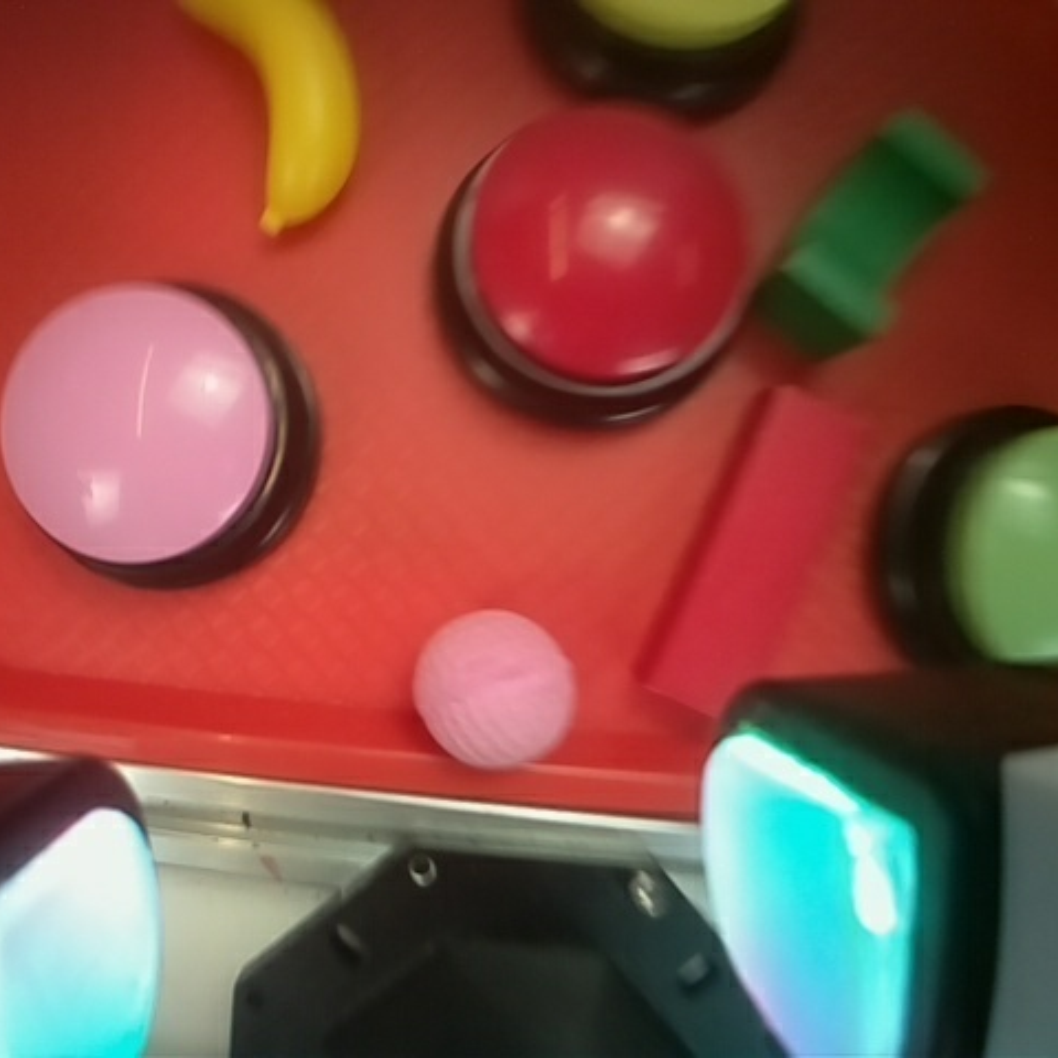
### Can I get the width of the red button at (605, 221)?
Probably around 7.0 cm.

### How far apart, point to point, are the yellow banana at (292, 38) and the red button at (605, 221)?
Best guess: 10.3 cm.

### What is the distance between the camera and the yellow banana at (292, 38)?
I'd say 19.4 cm.

### Estimate the true distance between the red tray at (71, 144) and the green button at (1054, 560).
Around 30.2 cm.

### depth of the green button at (1054, 560)
Roughly 17.8 cm from the viewpoint.

